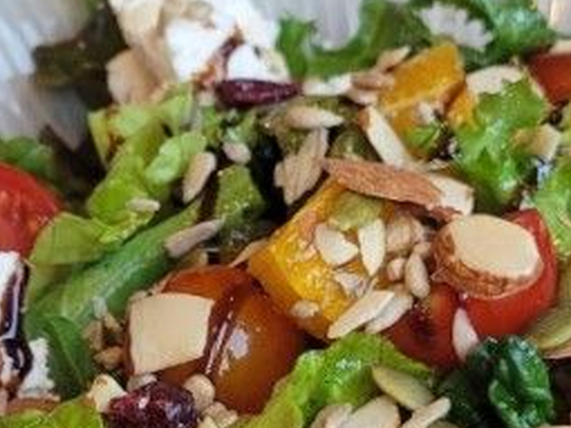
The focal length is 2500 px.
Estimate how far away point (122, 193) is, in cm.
45.1
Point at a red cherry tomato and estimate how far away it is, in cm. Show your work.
Location: (240, 337)
Endpoints: (211, 265), (263, 406)
Size in pixels = √((263 − 211)² + (406 − 265)²) = 150 px
Real size ≈ 2.5 cm
Depth = focal length × real size ÷ size in pixels = 2500 × 2.5 ÷ 150 = 41.7 cm
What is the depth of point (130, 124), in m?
0.462
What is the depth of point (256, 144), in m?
0.457
